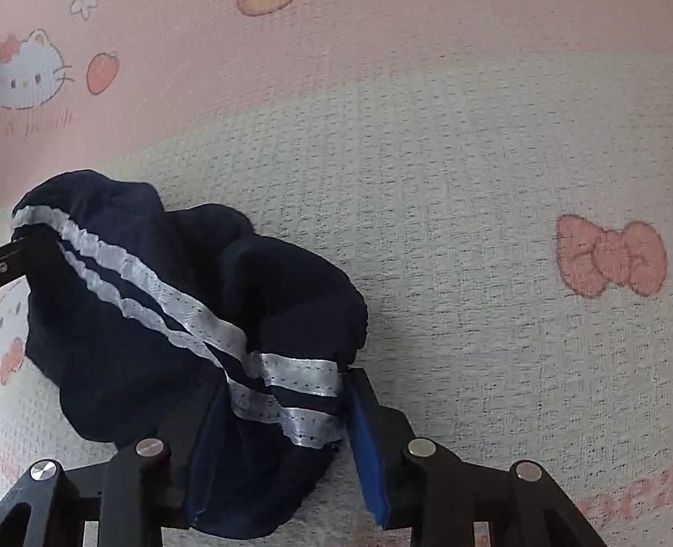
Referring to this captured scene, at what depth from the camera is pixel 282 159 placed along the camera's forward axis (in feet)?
0.619

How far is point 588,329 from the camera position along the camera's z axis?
106 millimetres

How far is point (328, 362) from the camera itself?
108 mm

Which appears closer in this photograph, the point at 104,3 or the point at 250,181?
the point at 250,181

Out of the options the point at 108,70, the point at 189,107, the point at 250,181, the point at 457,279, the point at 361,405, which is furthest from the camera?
the point at 108,70

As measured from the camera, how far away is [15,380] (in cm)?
20.0

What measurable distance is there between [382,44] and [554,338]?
0.648 ft

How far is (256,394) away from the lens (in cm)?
11.0

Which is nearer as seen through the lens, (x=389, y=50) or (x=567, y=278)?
(x=567, y=278)

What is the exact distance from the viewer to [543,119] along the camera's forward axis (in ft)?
0.472

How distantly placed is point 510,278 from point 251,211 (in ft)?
0.414

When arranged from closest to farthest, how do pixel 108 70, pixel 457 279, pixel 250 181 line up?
1. pixel 457 279
2. pixel 250 181
3. pixel 108 70

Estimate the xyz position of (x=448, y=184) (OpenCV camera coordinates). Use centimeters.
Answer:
(4.9, -3.8, 14.9)

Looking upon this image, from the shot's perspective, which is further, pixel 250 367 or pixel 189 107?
pixel 189 107

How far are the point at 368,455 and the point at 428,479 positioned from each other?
0.019m

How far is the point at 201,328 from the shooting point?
0.110 m

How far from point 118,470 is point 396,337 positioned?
0.101m

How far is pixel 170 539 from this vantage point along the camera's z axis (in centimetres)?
12.0

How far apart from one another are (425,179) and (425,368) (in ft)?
0.264

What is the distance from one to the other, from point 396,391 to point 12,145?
0.588m

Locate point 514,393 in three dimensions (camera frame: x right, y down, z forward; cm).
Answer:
(6.2, 4.0, 10.8)

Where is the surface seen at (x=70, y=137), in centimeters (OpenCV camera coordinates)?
(-33.4, -17.9, 34.9)

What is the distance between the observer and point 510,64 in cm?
16.3
